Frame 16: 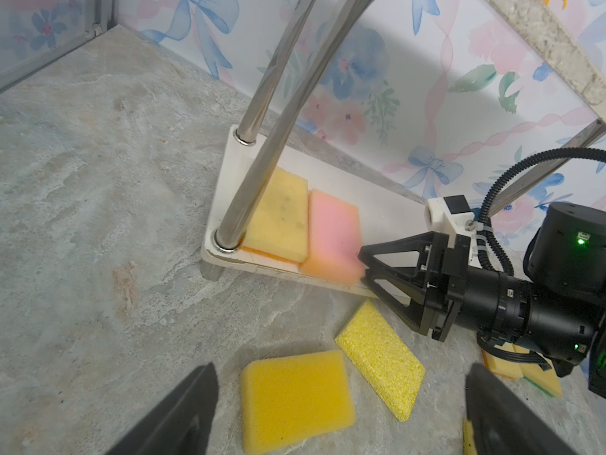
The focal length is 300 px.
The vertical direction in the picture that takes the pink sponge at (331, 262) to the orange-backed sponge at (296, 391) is down.
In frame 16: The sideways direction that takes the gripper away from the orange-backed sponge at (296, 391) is right.
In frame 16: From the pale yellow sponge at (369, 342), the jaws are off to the left as seen in the photo.
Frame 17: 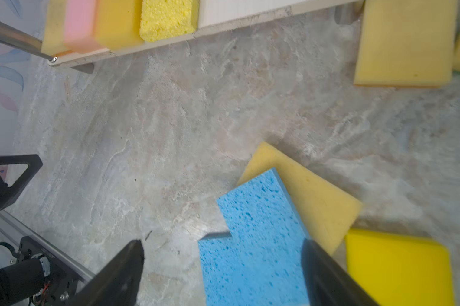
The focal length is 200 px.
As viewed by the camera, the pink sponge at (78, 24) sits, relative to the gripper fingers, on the left.
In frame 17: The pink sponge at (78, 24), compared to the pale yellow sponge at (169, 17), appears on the left side in the image.
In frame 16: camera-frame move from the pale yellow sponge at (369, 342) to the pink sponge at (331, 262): 4.8 cm to the left, 10.7 cm up and 6.0 cm back
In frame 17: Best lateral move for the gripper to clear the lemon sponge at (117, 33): right.
